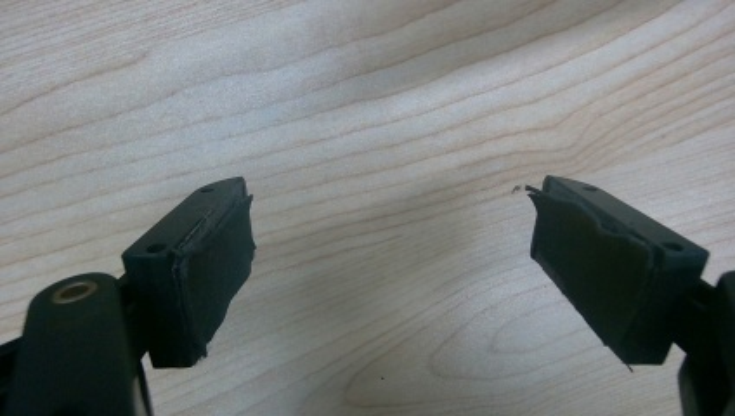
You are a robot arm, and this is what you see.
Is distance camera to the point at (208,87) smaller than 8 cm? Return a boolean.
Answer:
false
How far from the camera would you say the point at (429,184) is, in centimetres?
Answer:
12.6 cm
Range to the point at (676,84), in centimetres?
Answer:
12.9 cm
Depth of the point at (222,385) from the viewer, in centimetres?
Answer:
12.2 cm
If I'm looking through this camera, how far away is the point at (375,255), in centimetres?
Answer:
12.4 cm
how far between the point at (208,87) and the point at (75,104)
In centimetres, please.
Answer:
4.5 cm
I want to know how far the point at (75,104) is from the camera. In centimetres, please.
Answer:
12.5 cm
